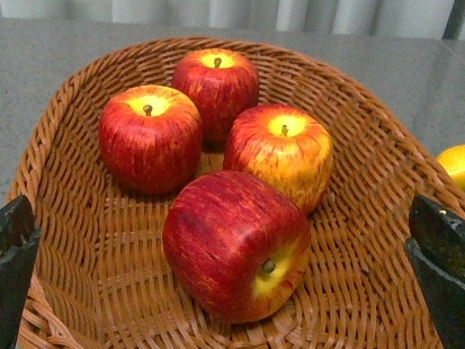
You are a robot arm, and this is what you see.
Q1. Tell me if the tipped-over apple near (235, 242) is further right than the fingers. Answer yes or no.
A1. yes

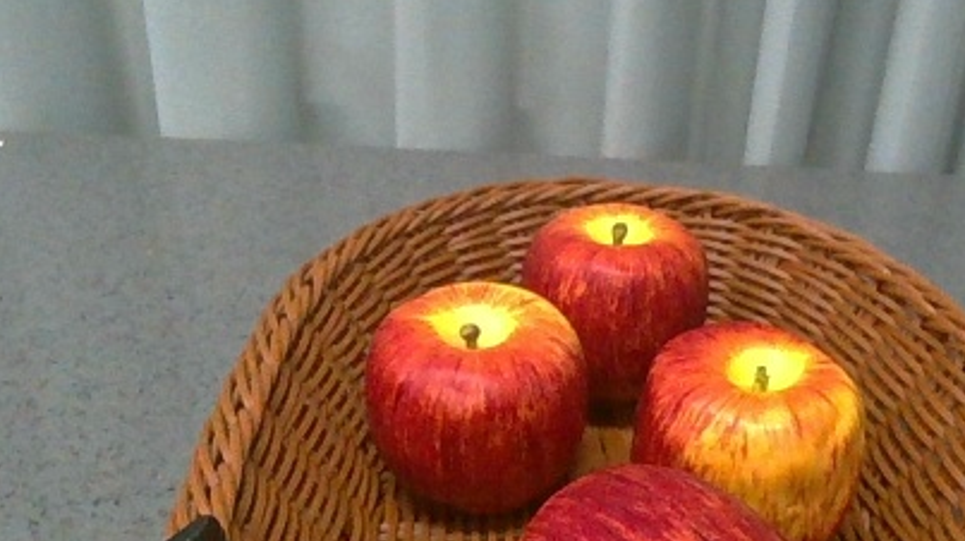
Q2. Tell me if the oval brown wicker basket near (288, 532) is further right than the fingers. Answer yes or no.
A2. no

